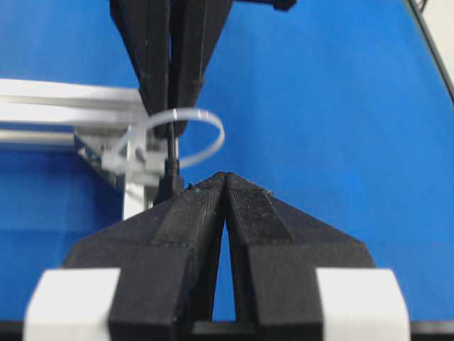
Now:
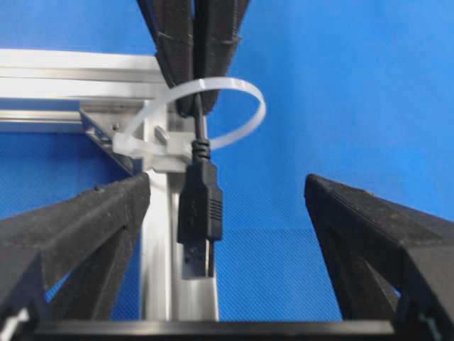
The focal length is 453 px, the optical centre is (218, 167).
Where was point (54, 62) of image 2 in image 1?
[53, 93]
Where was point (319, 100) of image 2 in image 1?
[276, 129]
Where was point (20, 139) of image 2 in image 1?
[21, 156]
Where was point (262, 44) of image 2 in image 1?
[229, 81]
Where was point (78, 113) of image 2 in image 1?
[72, 135]
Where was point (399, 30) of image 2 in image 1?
[348, 71]
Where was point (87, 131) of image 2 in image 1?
[79, 151]
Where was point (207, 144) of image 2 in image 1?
[177, 163]
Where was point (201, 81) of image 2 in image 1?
[174, 111]
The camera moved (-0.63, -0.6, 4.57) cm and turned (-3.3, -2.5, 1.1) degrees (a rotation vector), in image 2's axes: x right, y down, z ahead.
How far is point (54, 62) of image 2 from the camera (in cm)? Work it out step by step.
Match in image 1: (53, 93)
Lens distortion: small
Without the rotation = (53, 93) rotated by (3.3, 2.5, -1.1) degrees = (72, 70)
Disparity in x = 72 - 54 = 18 px
Pixels from centre = 72 - 218 = -146 px
Depth = (focal length * move right - pixels from centre * move ahead) / disparity = (453 * (-0.63) - (-146) * 4.57) / 18 = (-285.39 - (-667.22)) / 18 = 381.83 / 18 = 21.2 cm
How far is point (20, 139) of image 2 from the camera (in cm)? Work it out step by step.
Match in image 1: (21, 156)
Lens distortion: small
Without the rotation = (21, 156) rotated by (3.3, 2.5, -1.1) degrees = (43, 134)
Disparity in x = 43 - 20 = 23 px
Pixels from centre = 43 - 218 = -175 px
Depth = (focal length * move right - pixels from centre * move ahead) / disparity = (453 * (-0.63) - (-175) * 4.57) / 23 = (-285.39 - (-799.75)) / 23 = 514.36 / 23 = 22.4 cm
